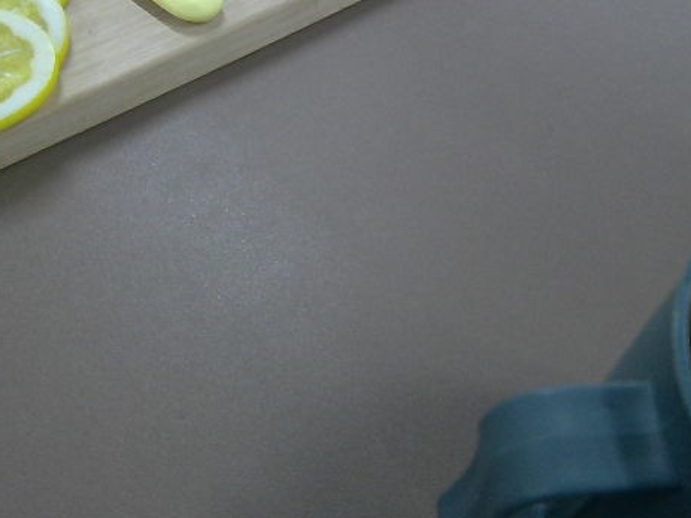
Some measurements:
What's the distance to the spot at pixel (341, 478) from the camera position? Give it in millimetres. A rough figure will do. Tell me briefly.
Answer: Roughly 188mm from the viewpoint.
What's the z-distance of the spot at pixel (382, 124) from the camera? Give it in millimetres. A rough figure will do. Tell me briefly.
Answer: 266mm, roughly.
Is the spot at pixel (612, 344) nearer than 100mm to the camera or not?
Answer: No
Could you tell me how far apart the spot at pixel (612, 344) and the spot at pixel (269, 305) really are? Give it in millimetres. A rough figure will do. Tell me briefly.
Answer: I get 109mm.
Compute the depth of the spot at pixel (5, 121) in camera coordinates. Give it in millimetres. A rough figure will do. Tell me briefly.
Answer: The spot at pixel (5, 121) sits about 223mm away.
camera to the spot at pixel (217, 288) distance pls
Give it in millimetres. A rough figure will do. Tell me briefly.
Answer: I'd say 219mm.
